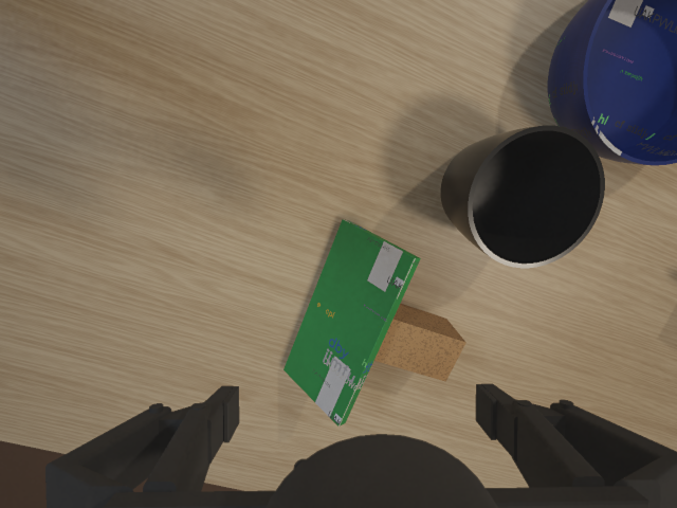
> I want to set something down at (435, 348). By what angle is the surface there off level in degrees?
0
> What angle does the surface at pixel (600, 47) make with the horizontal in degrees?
0
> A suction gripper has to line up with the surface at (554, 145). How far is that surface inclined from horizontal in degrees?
85
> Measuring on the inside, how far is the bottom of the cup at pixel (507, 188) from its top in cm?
7.0
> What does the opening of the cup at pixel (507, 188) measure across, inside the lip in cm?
9.0
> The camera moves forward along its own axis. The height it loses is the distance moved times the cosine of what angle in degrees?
17
